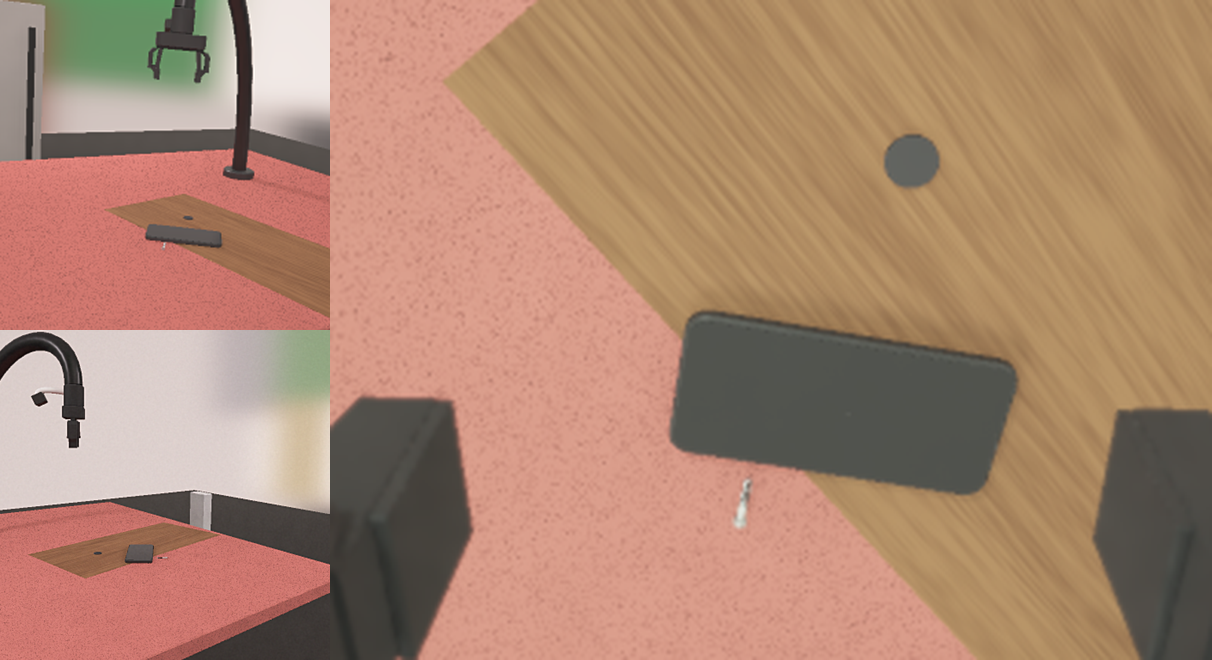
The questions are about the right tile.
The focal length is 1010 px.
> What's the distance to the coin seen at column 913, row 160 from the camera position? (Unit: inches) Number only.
15.3
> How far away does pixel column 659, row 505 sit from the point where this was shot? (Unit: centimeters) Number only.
47.2
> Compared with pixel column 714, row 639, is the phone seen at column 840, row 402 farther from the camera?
Nope.
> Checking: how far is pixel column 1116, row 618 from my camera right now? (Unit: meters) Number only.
0.496
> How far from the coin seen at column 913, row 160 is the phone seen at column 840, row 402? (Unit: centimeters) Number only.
10.9
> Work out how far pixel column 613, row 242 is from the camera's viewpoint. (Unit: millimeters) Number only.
411
